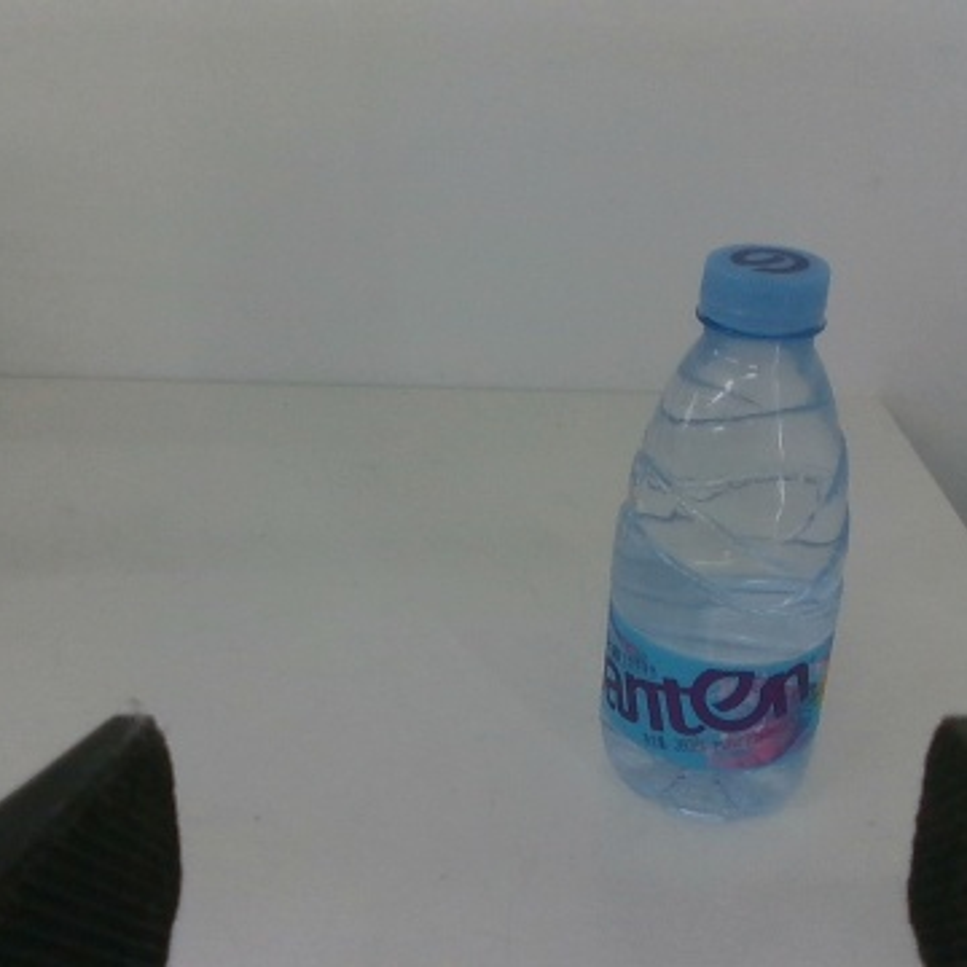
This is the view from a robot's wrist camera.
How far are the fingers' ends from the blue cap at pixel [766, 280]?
About 21 centimeters from the blue cap at pixel [766, 280].

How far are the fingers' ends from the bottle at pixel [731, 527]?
About 22 centimeters from the bottle at pixel [731, 527].

